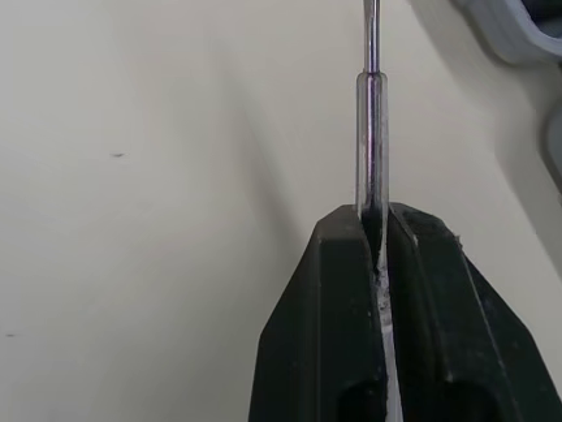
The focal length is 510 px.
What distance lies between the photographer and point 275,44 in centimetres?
13.2

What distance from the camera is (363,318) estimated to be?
0.065m

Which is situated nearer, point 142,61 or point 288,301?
point 288,301

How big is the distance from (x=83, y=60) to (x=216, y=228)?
0.052 metres

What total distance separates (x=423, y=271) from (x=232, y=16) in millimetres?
90

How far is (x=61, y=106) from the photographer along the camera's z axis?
0.124 meters

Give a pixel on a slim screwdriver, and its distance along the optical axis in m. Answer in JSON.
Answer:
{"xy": [371, 80], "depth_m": 0.105}

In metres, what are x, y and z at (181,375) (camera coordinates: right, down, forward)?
(-0.023, 0.038, 0.124)

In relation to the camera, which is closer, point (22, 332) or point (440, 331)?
point (440, 331)

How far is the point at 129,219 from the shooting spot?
12.4 cm

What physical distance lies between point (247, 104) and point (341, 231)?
0.060m

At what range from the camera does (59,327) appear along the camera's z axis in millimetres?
121

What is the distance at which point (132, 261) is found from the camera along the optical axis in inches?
4.88

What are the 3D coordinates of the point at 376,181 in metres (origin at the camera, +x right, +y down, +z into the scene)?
(0.018, -0.006, 0.097)

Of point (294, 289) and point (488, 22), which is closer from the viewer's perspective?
point (294, 289)

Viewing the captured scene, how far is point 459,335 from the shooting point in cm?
6.2

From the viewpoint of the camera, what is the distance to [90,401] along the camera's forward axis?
12.1cm
